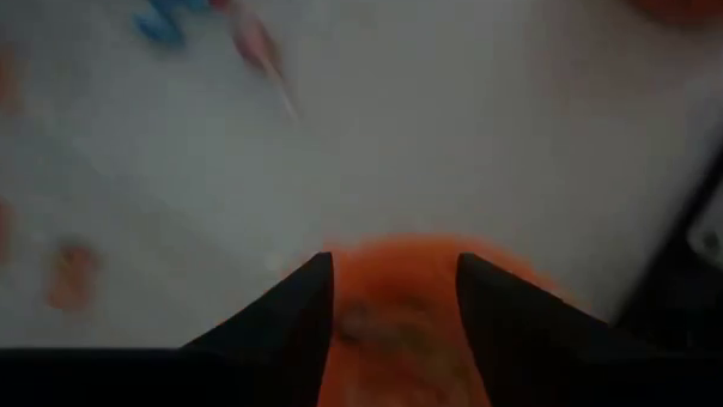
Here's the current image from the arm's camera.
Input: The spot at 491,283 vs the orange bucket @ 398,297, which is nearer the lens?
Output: The spot at 491,283.
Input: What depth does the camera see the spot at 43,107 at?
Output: 29.8 centimetres.
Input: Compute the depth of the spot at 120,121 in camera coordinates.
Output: 29.3 centimetres.
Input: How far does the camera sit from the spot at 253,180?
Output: 28.1 centimetres.
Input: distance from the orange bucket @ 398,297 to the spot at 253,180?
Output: 13.2 centimetres.
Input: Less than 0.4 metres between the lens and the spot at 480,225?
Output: Yes.
